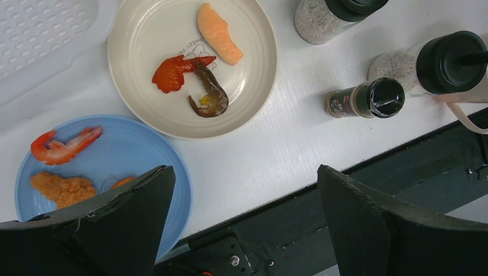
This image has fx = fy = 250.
* **width of the spice bottle located at (372, 100):** 0.037 metres.
* **closer one (the cream plate located at (156, 34), the spice bottle located at (372, 100)):** The spice bottle.
* **the blue plate located at (131, 149) distance to camera:** 0.314 metres.
